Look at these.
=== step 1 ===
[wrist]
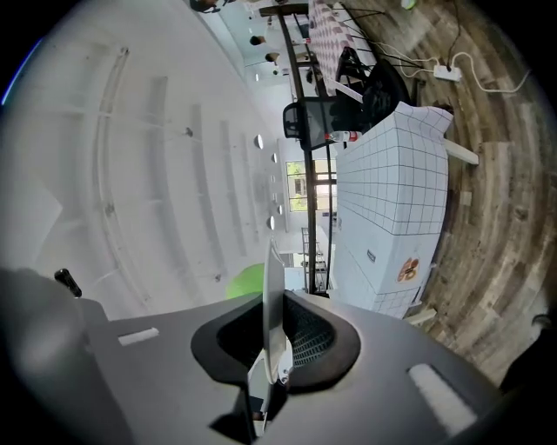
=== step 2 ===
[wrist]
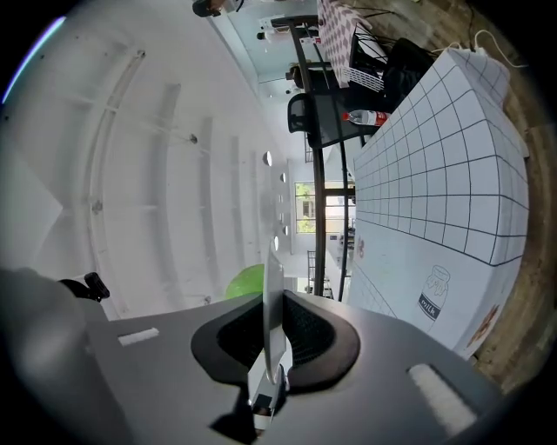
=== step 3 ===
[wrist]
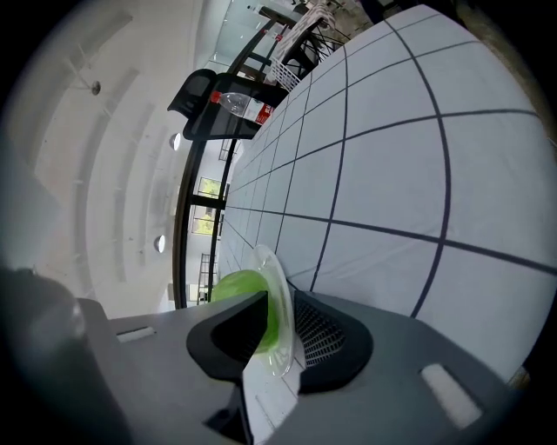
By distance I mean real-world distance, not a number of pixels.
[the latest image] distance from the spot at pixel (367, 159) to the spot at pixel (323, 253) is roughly 8 cm
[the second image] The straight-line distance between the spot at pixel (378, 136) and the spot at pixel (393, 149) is 13 cm.
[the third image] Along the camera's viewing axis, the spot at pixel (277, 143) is 21 cm out.
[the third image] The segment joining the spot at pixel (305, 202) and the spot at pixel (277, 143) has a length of 15 cm.
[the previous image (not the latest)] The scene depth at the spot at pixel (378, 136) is 43 cm.
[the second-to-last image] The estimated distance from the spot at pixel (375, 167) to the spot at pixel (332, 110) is 56 cm.
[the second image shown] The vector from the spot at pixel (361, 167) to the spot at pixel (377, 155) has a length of 21 cm.
